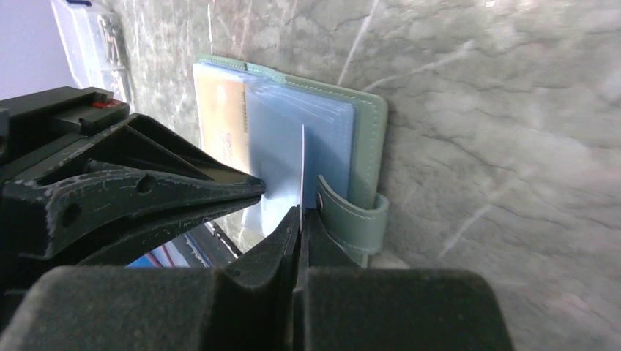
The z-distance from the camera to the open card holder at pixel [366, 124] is 125mm.
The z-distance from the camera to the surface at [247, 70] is 182mm.
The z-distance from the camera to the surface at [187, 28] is 239mm.
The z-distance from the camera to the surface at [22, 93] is 569mm.
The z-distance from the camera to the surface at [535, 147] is 87mm.
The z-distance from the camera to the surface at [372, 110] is 121mm.
